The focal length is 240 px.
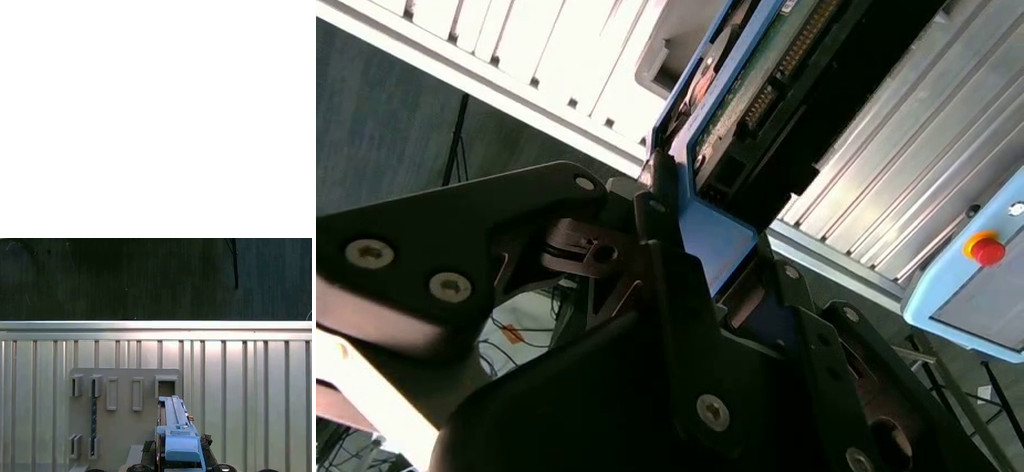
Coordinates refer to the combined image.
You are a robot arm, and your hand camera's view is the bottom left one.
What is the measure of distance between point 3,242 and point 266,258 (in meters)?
1.420

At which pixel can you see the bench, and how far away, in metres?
(271, 403), 0.443 metres

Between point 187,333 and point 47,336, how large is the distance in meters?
0.265

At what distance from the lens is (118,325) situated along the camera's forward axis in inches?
17.78

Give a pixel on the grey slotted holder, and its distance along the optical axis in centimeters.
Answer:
(126, 409), 43.9 centimeters

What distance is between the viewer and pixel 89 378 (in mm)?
430

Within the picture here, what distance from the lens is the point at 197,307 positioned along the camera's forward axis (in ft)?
4.118

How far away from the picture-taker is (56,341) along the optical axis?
1.503 ft

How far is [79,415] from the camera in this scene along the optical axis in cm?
44.4

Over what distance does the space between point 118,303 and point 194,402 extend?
93.8cm

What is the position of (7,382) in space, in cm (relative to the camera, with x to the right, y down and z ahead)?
(-28.1, 5.2, 45.7)

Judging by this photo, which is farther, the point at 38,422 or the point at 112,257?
the point at 112,257

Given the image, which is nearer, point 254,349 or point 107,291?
point 254,349

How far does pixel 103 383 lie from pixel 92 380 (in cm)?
2.2

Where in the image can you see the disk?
[174, 424]

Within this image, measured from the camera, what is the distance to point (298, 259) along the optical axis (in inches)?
49.40

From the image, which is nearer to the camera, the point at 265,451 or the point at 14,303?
the point at 265,451

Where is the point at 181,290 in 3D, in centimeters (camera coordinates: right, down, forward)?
(13.5, -34.0, 125.9)

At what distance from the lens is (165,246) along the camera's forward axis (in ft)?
4.152

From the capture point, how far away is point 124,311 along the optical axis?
4.156 feet
